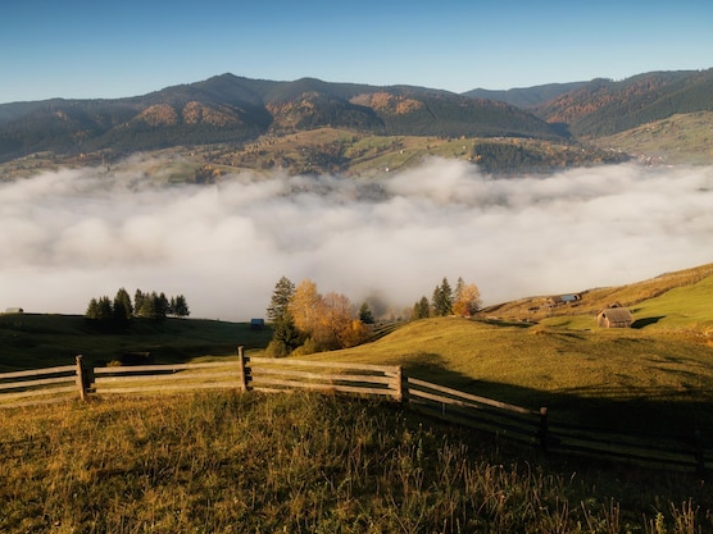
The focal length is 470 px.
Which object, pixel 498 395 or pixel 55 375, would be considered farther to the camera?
pixel 55 375

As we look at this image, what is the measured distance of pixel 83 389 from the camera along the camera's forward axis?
22.8m

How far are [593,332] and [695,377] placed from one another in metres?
19.0

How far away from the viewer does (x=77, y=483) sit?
42.2ft

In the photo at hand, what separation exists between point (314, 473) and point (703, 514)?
11.2 m

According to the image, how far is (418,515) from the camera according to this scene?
11326 mm

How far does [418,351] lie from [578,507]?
1341 inches

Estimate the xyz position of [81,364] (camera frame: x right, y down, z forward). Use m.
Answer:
(-13.53, 4.82, 22.64)

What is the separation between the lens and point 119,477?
1319 cm

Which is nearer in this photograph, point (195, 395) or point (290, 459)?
point (290, 459)

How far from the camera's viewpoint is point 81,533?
34.4 ft

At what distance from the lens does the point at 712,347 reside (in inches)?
1779

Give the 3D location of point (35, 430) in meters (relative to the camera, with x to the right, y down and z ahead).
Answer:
(-12.16, 6.23, 17.38)

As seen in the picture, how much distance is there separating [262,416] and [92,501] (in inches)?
250

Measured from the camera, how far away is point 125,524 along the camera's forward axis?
35.7 ft

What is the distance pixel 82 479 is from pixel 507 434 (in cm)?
1627

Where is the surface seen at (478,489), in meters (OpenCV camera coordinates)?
(3.39, 6.20, 12.99)

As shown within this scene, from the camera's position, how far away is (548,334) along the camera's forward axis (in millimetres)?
49197

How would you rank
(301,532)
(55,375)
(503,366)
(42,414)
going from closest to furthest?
1. (301,532)
2. (42,414)
3. (503,366)
4. (55,375)

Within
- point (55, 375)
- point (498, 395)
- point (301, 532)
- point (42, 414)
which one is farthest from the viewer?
point (55, 375)

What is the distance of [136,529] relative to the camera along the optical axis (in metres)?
10.2

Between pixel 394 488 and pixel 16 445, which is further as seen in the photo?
pixel 16 445

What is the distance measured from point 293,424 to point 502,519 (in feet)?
25.6
